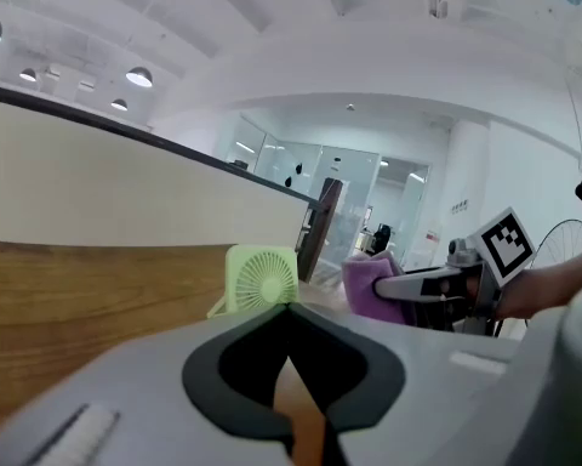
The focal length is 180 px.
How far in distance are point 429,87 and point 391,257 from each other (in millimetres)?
1927

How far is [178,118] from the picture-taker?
3629 mm

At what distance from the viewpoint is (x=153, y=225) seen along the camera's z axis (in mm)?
416

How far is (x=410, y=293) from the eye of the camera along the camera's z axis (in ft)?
0.583

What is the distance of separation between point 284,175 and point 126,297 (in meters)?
4.263

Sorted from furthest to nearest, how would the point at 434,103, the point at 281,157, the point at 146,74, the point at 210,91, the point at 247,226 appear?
the point at 281,157, the point at 210,91, the point at 146,74, the point at 434,103, the point at 247,226

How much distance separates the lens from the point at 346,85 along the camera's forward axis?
1.493m

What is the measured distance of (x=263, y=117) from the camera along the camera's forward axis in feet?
11.933

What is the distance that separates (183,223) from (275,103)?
2.403m

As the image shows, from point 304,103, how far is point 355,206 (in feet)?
7.039

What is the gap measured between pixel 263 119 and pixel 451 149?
149.33 inches

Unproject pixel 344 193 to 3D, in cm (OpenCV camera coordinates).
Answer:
(108.9, -78.5, 353.5)

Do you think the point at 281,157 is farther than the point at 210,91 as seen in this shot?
Yes

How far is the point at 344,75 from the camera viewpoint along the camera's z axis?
1500 mm

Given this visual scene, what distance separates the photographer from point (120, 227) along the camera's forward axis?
1.130 feet

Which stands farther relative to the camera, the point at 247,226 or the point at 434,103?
the point at 434,103

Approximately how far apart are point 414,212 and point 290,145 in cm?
314.7

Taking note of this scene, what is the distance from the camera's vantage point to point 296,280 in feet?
1.006

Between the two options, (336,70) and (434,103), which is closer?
(434,103)

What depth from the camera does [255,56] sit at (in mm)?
2215

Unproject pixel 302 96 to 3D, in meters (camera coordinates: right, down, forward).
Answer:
(0.141, -1.589, 1.795)

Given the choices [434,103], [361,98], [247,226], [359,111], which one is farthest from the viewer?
[359,111]

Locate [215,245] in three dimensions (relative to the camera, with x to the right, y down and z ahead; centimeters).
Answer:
(-26.4, 4.7, 61.1)
